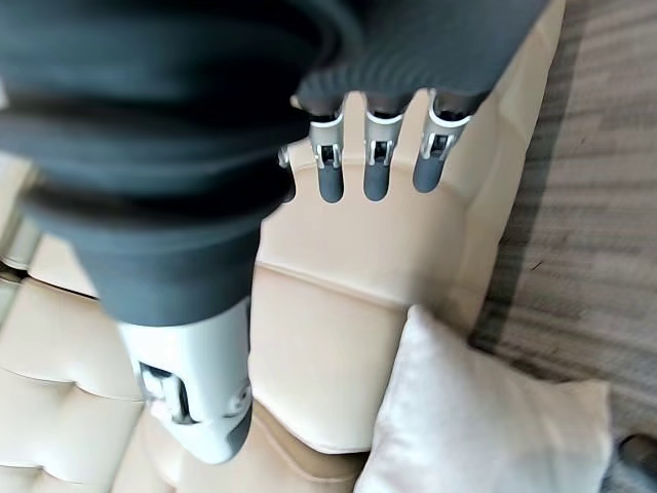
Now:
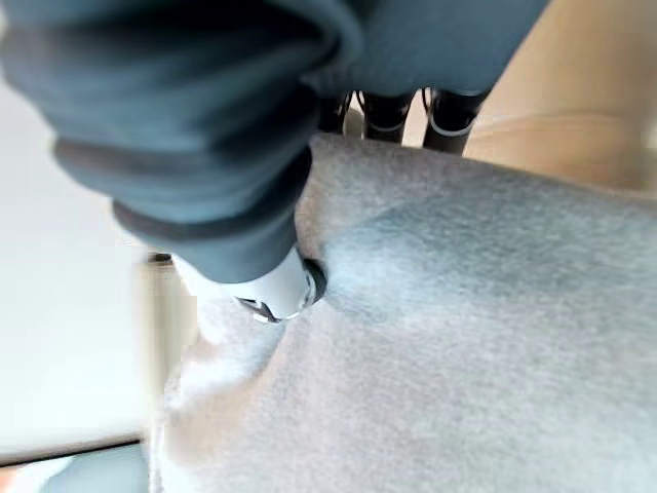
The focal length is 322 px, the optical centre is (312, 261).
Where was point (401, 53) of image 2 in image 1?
on the gripper
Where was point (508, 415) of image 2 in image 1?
out of view
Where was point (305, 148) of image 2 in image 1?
on the gripper
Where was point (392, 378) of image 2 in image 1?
out of view
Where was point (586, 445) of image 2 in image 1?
out of view
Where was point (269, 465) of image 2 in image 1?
out of view
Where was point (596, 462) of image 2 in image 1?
out of view
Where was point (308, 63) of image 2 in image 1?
on the gripper
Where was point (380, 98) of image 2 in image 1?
on the gripper
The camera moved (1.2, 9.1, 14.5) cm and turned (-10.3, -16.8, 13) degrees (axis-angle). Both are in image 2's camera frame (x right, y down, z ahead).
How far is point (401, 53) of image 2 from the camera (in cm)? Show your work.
In image 1: it moves with the camera, so can't triangulate
Estimated depth: about 6.5 cm
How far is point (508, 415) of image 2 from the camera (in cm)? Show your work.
In image 1: out of view, so can't triangulate
Estimated depth: about 10.4 cm
